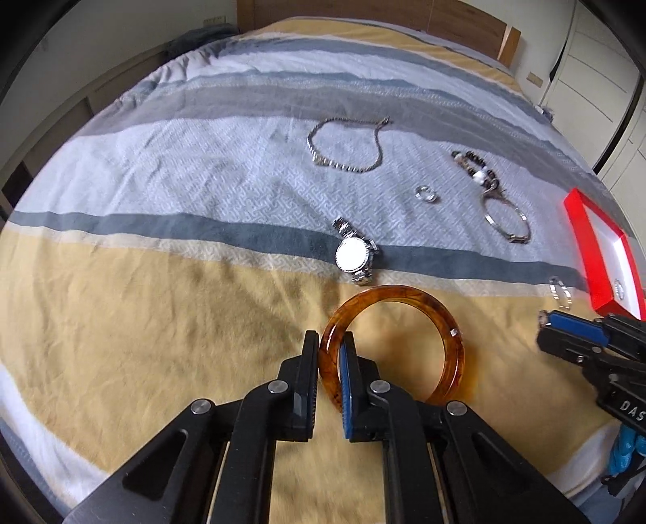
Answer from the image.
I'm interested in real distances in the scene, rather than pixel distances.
pixel <159, 381> to pixel <381, 88> straight line: 50.9cm
depth of pixel <276, 121>: 25.3cm
distance from pixel <367, 338> to pixel <175, 398>: 11.8cm
pixel <500, 297> camera depth: 16.2cm
line length pixel <500, 297> to pixel <425, 307>: 9.7cm
